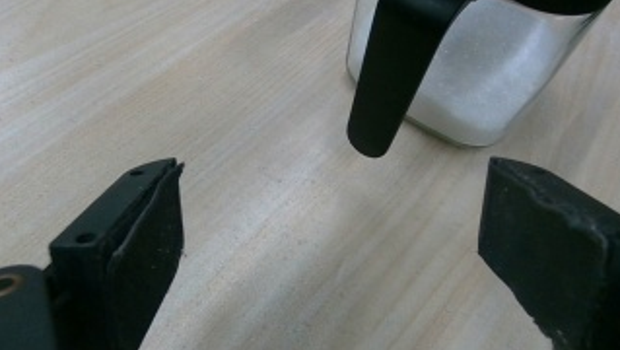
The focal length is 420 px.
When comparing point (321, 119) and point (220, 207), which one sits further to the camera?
point (321, 119)

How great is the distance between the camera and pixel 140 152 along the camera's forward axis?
6.18 inches

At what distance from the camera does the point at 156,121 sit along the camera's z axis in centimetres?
16.5

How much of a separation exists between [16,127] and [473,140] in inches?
6.93

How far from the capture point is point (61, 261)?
0.064 metres

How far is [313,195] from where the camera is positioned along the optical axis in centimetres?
15.3

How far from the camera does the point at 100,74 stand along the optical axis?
0.574 feet

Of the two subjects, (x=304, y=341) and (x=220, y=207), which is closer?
(x=304, y=341)

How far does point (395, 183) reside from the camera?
0.158 meters

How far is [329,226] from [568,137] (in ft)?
0.358

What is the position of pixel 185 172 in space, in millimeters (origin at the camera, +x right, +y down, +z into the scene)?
(-46, -1, 154)

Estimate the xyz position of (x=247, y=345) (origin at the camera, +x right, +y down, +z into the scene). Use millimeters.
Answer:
(-18, 50, 126)

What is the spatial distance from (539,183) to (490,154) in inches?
3.53

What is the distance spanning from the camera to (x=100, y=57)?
18.0 centimetres

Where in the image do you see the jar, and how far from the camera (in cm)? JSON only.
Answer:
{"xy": [479, 78], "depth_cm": 13.9}

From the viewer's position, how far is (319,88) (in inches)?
7.06

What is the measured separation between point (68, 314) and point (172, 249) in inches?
1.10

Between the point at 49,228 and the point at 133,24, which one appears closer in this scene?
the point at 49,228
